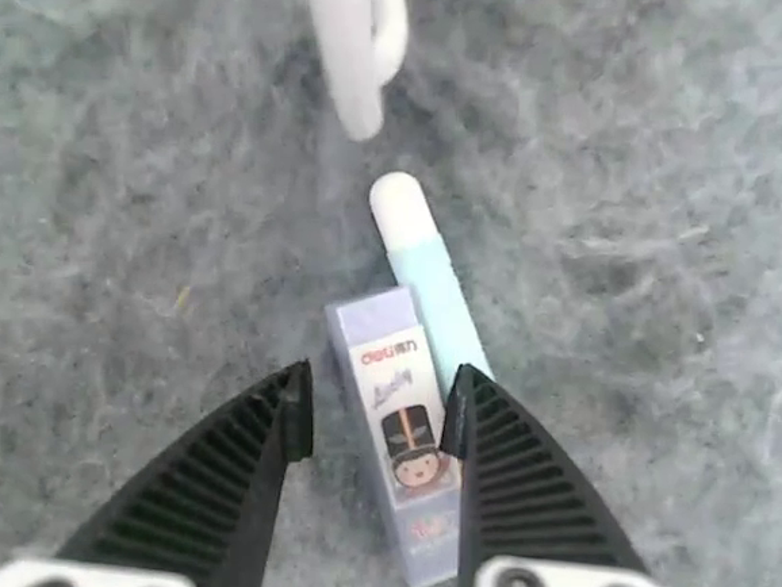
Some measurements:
How far away from the viewer does the eraser sit in millimetres?
127

What's the end-to-end length of the eraser in millimetres?
63

Looking at the eraser, how wide is it in millimetres?
19

